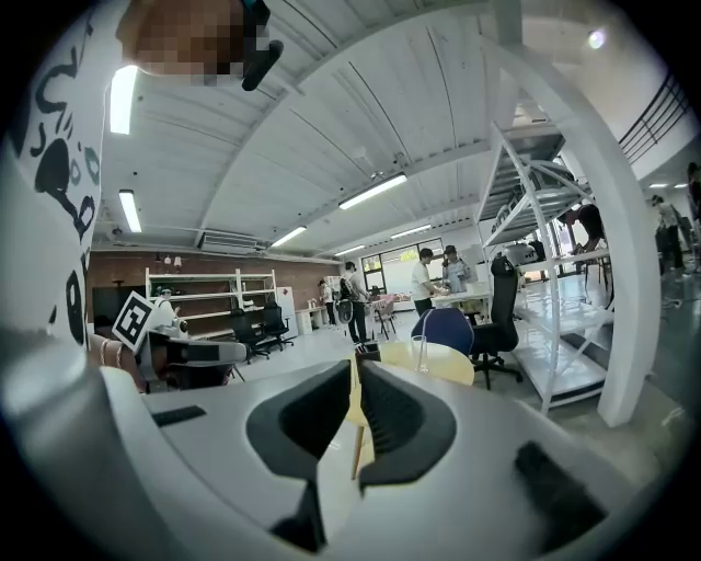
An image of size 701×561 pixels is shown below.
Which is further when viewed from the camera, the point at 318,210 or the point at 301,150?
the point at 318,210

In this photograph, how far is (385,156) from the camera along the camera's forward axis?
2092 mm

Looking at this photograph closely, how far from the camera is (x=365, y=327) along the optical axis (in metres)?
3.32

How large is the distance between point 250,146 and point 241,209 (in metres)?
1.75

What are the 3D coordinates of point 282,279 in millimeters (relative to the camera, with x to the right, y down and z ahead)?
(-2311, 40, 5052)

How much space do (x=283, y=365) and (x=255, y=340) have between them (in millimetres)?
916

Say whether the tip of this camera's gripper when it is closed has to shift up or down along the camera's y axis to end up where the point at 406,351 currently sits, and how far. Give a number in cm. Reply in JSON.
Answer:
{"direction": "down", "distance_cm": 32.0}

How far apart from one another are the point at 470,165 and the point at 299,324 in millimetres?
5840

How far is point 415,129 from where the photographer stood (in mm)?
1611

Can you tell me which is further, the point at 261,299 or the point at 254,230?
the point at 261,299

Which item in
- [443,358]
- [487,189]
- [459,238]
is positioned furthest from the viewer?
[459,238]

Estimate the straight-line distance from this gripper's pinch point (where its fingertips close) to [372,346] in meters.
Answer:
0.56

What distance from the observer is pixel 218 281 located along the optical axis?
3509mm

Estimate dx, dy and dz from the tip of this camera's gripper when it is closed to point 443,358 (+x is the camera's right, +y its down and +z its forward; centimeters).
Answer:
(38.8, 29.0, 51.1)

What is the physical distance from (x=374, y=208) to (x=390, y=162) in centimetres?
148.9

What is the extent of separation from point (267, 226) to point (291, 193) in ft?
4.61

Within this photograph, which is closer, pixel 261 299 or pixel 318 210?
pixel 318 210

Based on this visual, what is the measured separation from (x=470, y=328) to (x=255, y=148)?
285.7 centimetres

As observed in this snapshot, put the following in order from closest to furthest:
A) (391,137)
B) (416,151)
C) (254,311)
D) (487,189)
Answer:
(487,189) → (391,137) → (416,151) → (254,311)

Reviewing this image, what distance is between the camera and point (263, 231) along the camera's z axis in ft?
12.70

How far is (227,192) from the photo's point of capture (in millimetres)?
2125

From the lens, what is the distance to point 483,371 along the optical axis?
130.0 cm

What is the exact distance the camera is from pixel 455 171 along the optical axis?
2471mm

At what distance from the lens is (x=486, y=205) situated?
1.67 meters

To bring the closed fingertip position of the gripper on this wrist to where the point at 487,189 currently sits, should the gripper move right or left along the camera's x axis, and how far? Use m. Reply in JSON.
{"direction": "right", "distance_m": 1.408}

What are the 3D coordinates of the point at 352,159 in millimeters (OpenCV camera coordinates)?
(-28, -1738, 2101)

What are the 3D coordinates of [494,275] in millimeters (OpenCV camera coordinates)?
(1418, -32, 1374)
